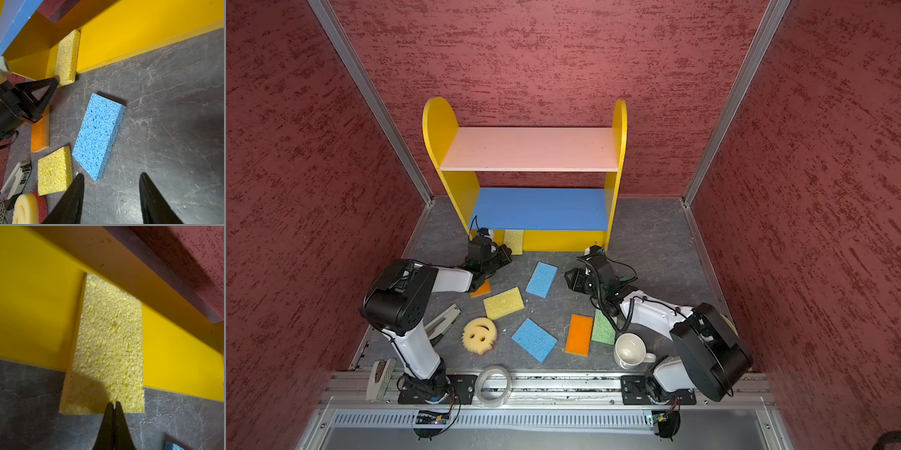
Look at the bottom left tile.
What is the real-world size of the shelved yellow sponge located at <108, 346> at its longest? Use centimetres. A rough figure will do. Answer in a sentence.
The object referred to as the shelved yellow sponge located at <108, 346> is roughly 12 centimetres long.

